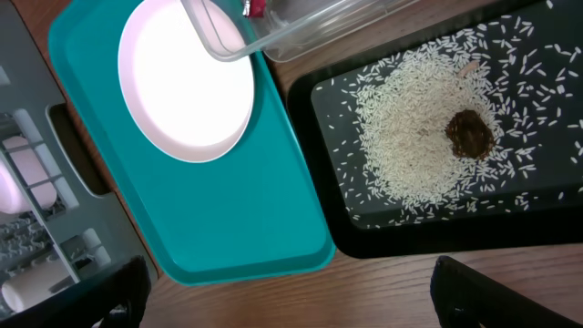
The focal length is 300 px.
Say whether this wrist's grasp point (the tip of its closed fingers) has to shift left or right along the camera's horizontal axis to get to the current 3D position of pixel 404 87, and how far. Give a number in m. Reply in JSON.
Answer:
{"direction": "right", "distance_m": 0.103}

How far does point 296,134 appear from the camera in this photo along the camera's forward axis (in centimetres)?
30.4

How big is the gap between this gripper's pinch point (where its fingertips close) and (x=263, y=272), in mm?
316

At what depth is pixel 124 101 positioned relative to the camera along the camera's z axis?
0.40 m

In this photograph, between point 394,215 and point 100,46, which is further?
point 100,46

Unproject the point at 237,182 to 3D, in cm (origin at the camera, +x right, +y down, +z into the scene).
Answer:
(-6.4, 2.5, 36.9)

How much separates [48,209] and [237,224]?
0.26 metres

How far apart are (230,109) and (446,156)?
22.6cm

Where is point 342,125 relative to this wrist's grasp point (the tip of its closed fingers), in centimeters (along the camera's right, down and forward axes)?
(5.3, -7.2, 20.2)

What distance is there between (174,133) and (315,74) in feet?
0.65

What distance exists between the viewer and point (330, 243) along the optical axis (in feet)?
1.11

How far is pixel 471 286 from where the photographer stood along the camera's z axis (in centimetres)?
7.4

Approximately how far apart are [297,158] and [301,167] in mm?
11

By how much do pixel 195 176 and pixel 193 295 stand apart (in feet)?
0.73

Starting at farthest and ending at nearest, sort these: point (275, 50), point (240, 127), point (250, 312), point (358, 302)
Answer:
point (250, 312) > point (358, 302) > point (240, 127) > point (275, 50)

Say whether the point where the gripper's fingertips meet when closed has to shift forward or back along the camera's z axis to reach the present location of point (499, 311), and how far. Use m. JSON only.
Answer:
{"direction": "back", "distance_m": 0.030}

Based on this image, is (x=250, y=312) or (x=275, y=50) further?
(x=250, y=312)

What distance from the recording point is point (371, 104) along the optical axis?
27.9cm

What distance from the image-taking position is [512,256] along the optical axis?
0.912 ft

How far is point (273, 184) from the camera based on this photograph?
35.0cm

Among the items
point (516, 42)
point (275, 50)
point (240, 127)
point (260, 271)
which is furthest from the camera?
point (260, 271)

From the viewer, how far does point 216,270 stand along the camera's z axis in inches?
17.15

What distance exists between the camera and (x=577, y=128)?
8.96 inches

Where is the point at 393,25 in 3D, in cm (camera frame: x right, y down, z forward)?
(9.1, -11.9, 25.4)

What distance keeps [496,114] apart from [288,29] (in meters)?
0.19

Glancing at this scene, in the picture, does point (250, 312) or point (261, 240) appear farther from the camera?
point (250, 312)

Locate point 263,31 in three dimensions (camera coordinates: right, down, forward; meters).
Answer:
(-0.025, -0.128, 0.287)
